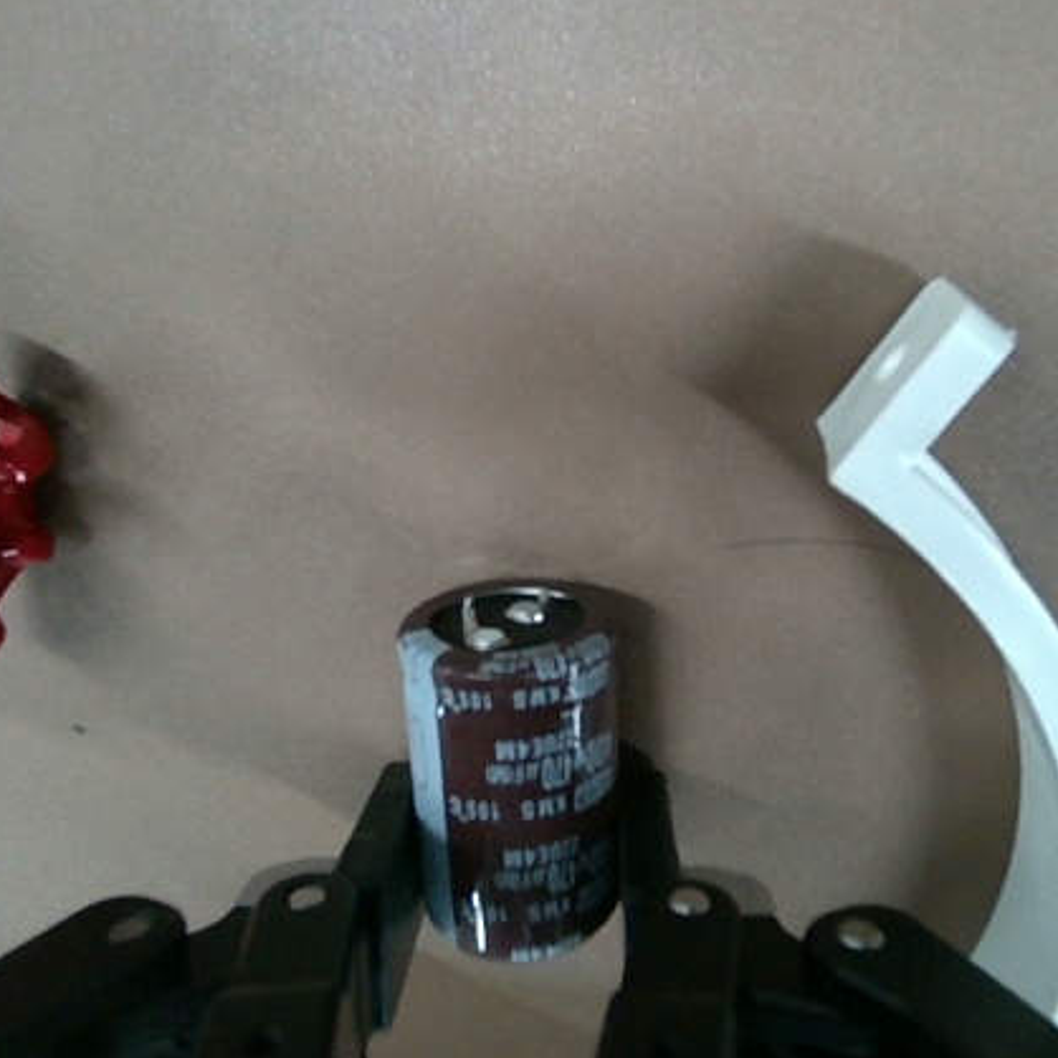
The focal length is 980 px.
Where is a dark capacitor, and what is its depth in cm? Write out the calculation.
Pixel: (515, 768)
Edge pixels: (505, 582), (516, 959)
Apparent size = sqrt((516 - 505)^2 + (959 - 582)^2) = 377 px
Real size ≈ 5.2 cm
Distance from the camera = focal length * real size / apparent size = 980 * 5.2 / 377 = 13.5 cm
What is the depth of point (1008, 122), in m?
0.122
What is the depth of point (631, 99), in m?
0.126
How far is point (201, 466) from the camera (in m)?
0.147
